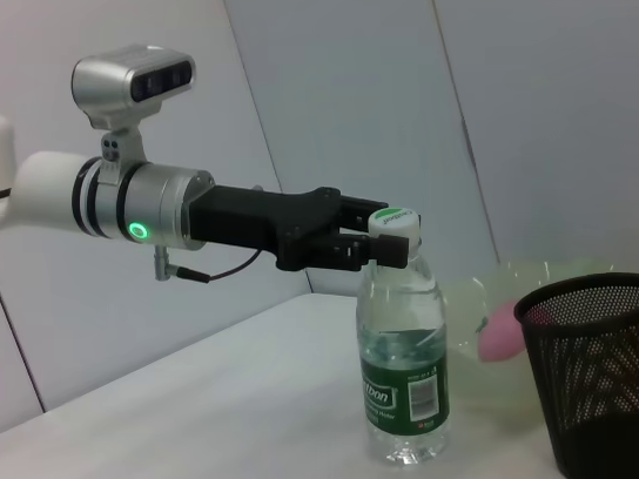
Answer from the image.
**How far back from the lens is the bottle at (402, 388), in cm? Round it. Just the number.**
47

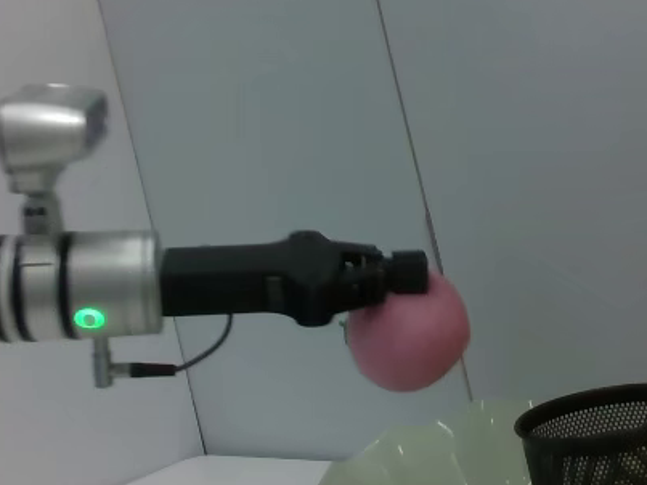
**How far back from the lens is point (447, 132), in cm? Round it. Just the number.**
73

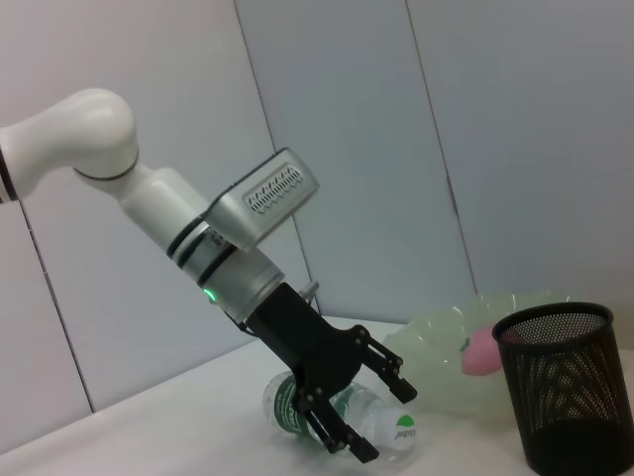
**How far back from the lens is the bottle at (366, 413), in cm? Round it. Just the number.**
52

